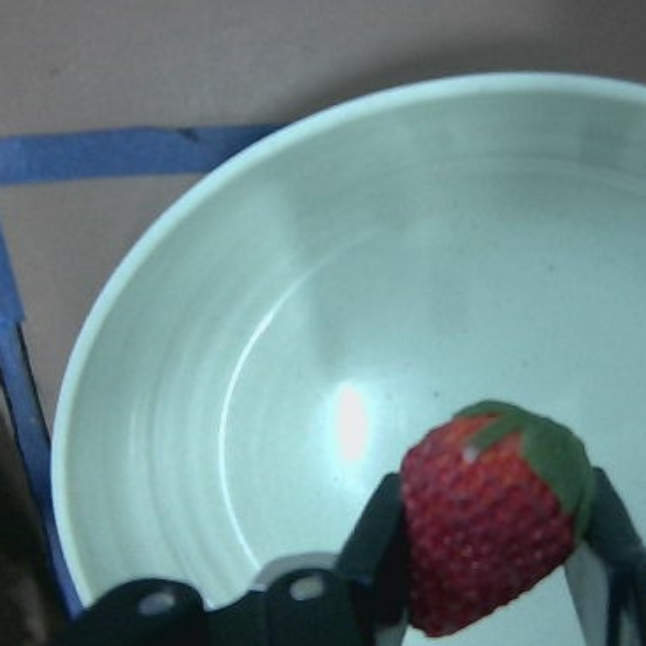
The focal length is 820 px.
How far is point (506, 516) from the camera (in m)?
0.131
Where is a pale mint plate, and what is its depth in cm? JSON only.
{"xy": [208, 250], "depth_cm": 16.5}
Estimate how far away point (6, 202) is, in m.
0.179
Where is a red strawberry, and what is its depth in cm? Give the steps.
Pixel: (488, 515)
Edges: (491, 400), (505, 605)
Span in pixels = sqrt((505 - 491)^2 + (605 - 400)^2) = 205 px
Actual span ≈ 3.4 cm
Depth = focal length * actual span / span in pixels = 820 * 3.4 / 205 = 13.6 cm
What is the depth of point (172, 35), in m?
0.165
